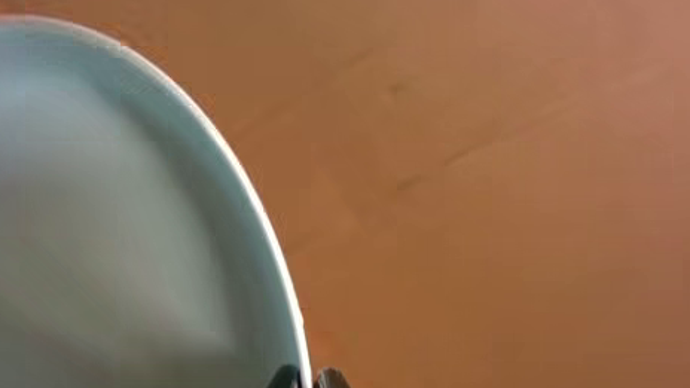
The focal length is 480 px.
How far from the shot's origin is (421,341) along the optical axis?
55.4 centimetres

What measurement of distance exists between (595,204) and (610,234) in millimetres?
38

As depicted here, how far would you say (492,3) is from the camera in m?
0.40

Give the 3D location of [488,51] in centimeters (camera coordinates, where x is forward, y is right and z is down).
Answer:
(41.2, 11.7, -11.7)

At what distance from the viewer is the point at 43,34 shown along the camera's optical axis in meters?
0.12

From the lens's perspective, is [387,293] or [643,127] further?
[387,293]

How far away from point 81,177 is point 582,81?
406 millimetres

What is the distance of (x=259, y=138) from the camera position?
0.46m

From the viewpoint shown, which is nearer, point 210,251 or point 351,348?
point 210,251

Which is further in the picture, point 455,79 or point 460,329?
point 460,329

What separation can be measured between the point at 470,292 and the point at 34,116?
0.47 meters

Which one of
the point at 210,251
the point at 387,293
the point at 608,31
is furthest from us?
the point at 387,293

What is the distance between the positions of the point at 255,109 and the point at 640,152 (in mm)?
342

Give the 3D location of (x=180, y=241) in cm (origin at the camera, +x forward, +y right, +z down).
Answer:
(11.5, -4.0, 1.2)

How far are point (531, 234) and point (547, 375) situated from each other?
19.4 centimetres

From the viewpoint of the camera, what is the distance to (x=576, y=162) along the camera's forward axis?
17.61 inches

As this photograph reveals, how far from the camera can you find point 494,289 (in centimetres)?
51.5

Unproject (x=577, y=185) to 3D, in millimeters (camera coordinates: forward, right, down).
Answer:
(456, 211, -7)

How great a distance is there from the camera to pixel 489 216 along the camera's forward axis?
477mm

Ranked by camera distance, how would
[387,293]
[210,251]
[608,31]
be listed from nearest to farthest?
[210,251] → [608,31] → [387,293]

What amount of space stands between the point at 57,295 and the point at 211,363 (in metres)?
0.05

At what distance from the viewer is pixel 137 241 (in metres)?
0.12

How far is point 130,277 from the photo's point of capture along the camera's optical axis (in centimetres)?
11.5
